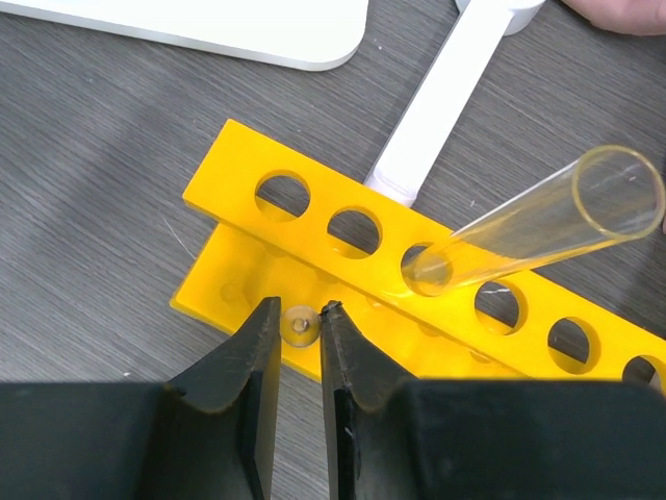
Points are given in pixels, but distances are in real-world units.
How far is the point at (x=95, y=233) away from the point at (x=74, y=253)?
Roughly 16 mm.
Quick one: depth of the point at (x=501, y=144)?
Somewhere near 298 mm.
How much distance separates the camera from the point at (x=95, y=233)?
About 251 mm from the camera.
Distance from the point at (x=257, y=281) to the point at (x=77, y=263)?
It's about 104 mm.
